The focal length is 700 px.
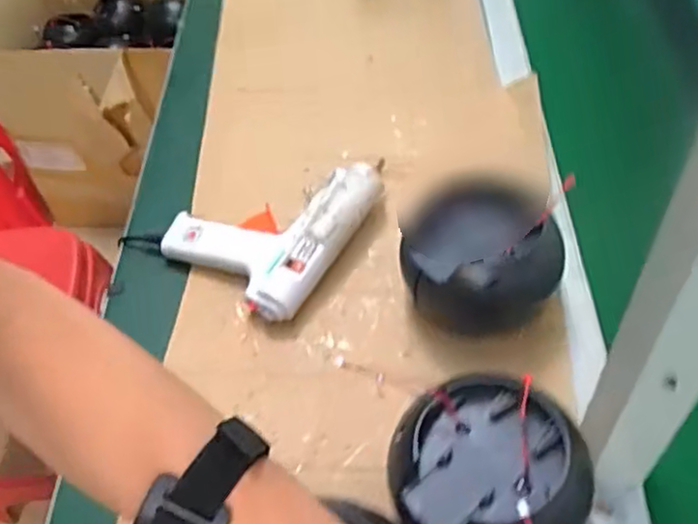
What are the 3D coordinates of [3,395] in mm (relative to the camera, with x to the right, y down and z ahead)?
(-140, 54, 285)

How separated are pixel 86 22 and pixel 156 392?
5.112ft

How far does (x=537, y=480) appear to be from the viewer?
0.440 metres

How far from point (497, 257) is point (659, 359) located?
0.177m

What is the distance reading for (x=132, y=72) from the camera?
1321mm

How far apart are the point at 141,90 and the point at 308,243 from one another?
34.34 inches

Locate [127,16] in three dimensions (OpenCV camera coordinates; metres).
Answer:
(-0.499, -0.551, 1.577)

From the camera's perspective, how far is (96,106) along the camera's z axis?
4.660 feet

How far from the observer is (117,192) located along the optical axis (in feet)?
5.197

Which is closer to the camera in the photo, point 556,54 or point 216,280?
point 216,280

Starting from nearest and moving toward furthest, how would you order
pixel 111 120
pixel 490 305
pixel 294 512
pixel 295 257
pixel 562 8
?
pixel 294 512 → pixel 490 305 → pixel 295 257 → pixel 111 120 → pixel 562 8

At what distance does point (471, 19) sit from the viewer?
2.715ft

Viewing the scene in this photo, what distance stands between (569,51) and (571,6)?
121 millimetres

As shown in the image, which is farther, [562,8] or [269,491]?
[562,8]

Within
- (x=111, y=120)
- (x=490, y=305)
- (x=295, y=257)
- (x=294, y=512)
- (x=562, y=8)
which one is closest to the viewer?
(x=294, y=512)

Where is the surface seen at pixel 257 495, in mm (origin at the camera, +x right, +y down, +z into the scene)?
(-39, 101, 302)

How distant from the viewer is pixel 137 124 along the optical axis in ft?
4.660

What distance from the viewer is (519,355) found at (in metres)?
0.555

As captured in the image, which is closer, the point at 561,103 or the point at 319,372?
the point at 319,372

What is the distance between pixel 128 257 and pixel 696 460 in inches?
21.06

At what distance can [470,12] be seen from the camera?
83.9 cm

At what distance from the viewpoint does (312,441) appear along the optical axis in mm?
548

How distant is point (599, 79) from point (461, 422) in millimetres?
1666
